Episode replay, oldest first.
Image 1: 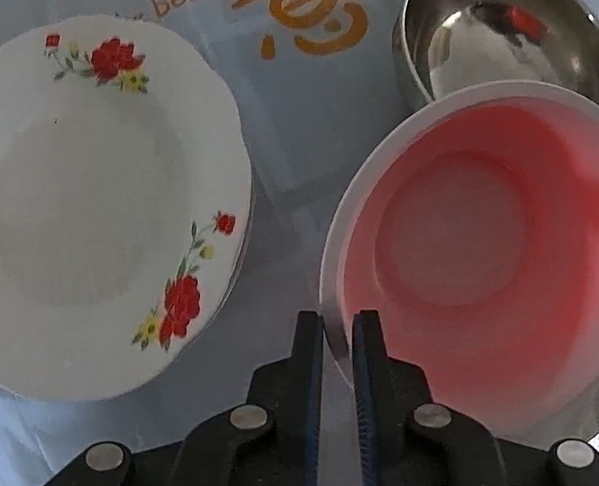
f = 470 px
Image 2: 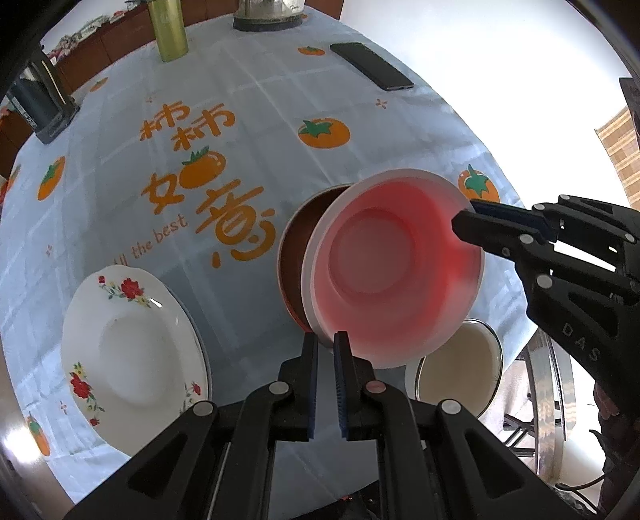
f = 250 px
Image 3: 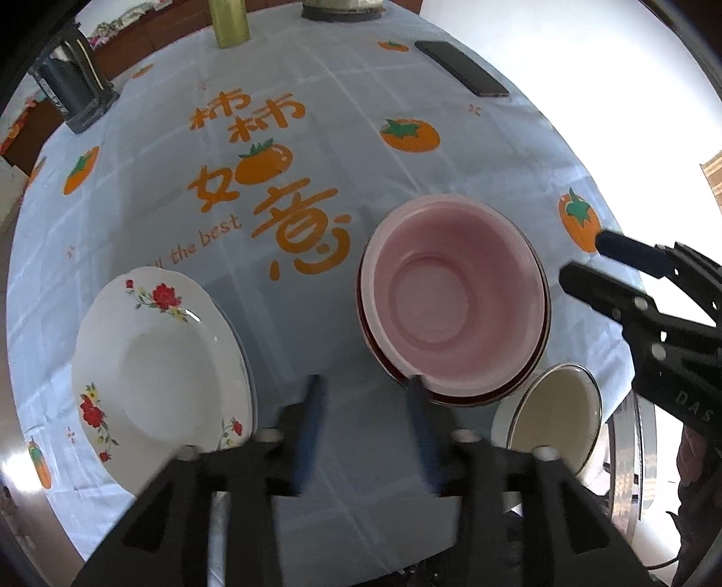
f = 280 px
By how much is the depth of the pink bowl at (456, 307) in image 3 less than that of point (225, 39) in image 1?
0.046 meters
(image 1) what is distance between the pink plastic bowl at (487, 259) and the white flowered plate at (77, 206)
Approximately 0.185 meters
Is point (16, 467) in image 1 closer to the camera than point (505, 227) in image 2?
Nope
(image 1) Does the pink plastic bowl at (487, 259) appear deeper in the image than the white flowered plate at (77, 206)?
Nope
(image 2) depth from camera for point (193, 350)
Approximately 0.157 meters
